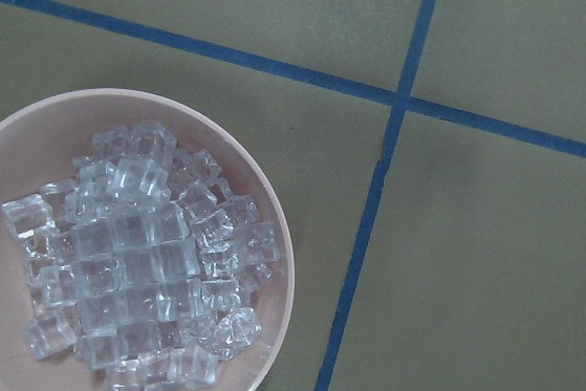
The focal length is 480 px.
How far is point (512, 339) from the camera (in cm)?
35.9
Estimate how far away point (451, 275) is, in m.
0.36
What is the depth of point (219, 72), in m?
0.35
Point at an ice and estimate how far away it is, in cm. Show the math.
Location: (48, 332)
Edges: (28, 344), (68, 324)
Size in the image = sqrt((68 - 28)^2 + (344 - 324)^2) = 45 px
True size: about 2.8 cm
Depth = focal length * true size / size in the image = 480 * 2.8 / 45 = 29.9 cm
